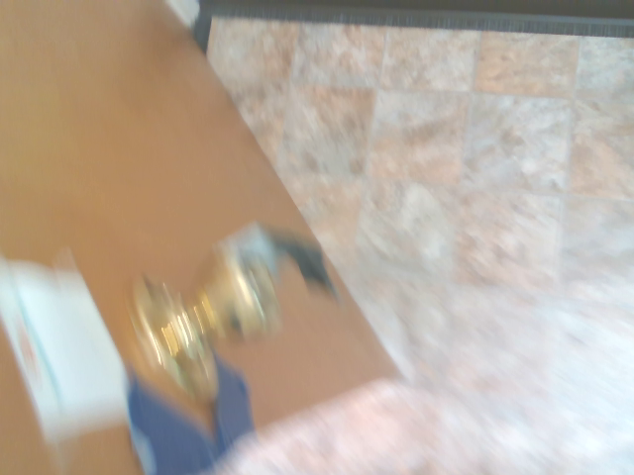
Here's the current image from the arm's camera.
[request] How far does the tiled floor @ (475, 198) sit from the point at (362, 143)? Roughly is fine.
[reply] 0.26 meters
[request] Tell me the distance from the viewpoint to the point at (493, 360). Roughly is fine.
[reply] The depth is 1.10 meters.
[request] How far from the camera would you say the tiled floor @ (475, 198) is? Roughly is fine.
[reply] Approximately 1.20 meters.
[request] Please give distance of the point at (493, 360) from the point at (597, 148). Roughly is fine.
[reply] The distance is about 0.46 meters.
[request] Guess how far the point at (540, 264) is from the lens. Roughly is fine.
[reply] Close to 1.14 meters.
